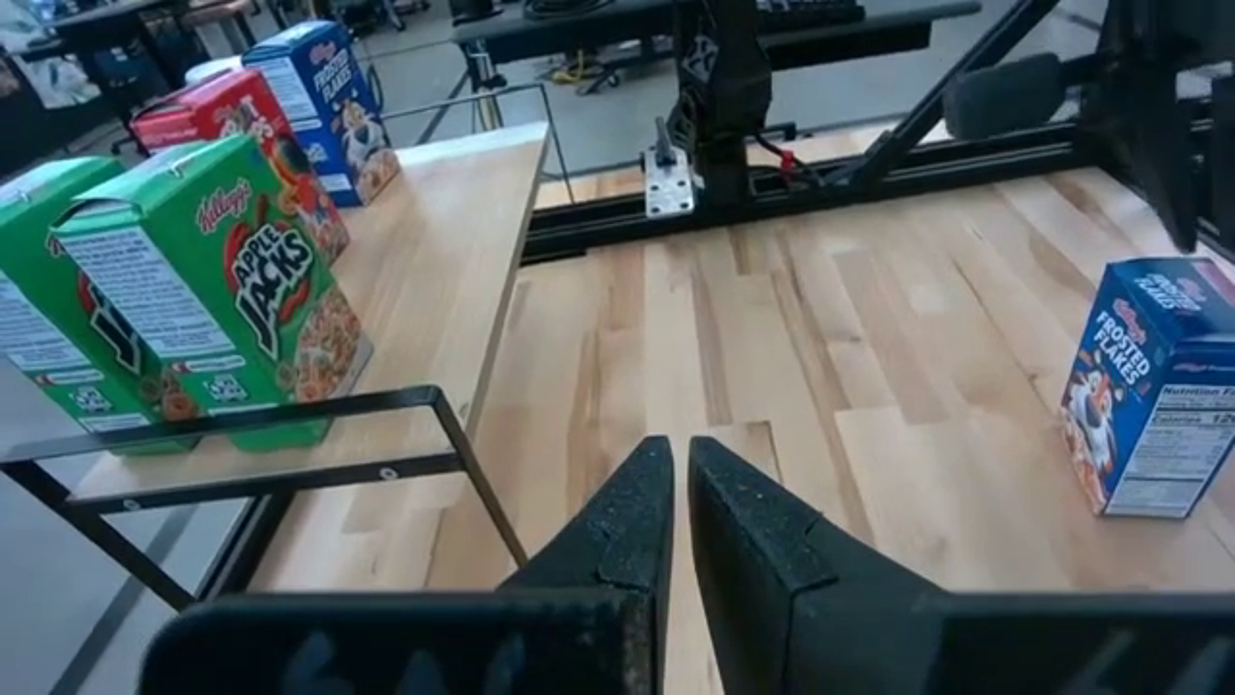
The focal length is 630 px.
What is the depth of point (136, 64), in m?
3.368
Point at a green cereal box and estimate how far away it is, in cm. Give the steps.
Location: (207, 267)
Edges: (141, 164), (281, 404)
Size in pixels = sqrt((281 - 141)^2 + (404 - 164)^2) = 278 px
Real size: about 10.5 cm
Distance from the camera = focal length * real size / size in pixels = 630 * 10.5 / 278 = 23.8 cm
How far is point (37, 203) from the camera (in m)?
0.242
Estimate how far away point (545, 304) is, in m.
0.604
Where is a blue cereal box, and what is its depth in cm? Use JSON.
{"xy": [1151, 385], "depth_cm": 28.4}
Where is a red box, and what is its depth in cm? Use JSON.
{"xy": [220, 107], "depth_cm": 34.4}
